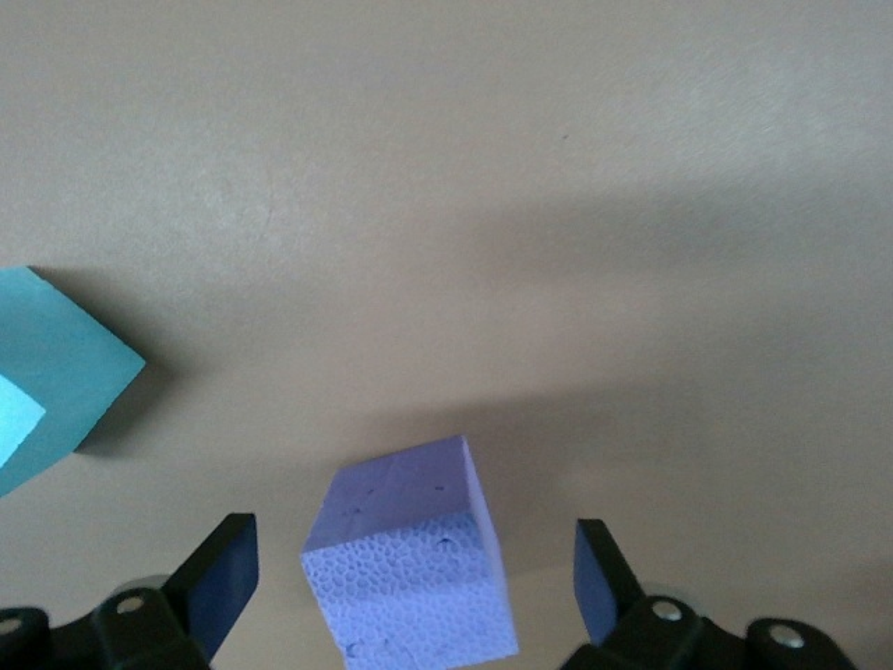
Tool tip up/down in camera frame to the purple foam cube seen at (412, 557) ... down
lens-to-purple foam cube seen at (412, 557) distance ... 0.18 metres
